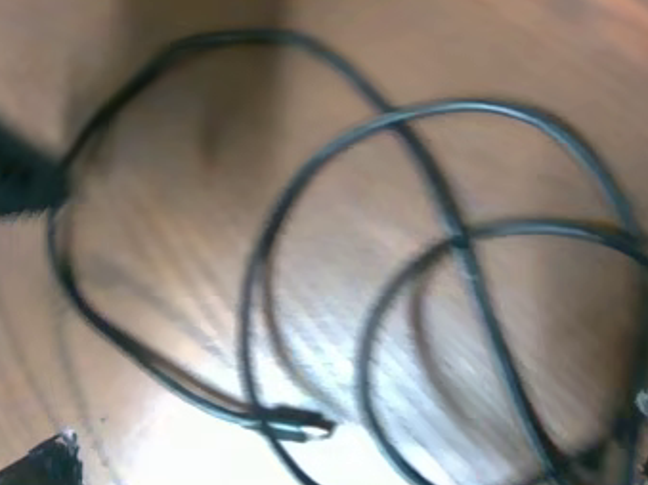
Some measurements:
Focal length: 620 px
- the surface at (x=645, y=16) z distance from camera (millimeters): 214
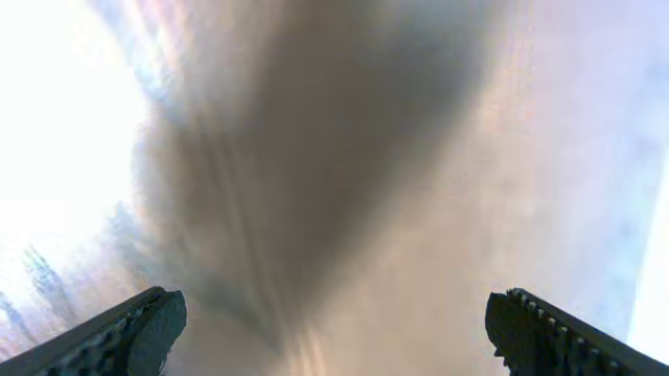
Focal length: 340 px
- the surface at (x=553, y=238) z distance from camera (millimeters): 342
